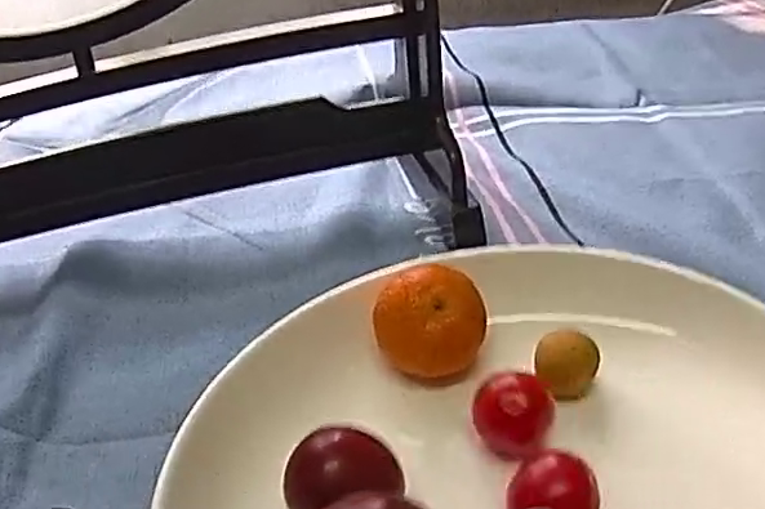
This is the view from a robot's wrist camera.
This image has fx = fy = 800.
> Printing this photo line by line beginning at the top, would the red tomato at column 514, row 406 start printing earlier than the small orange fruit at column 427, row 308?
No
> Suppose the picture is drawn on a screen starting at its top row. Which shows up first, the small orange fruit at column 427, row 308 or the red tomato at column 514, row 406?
The small orange fruit
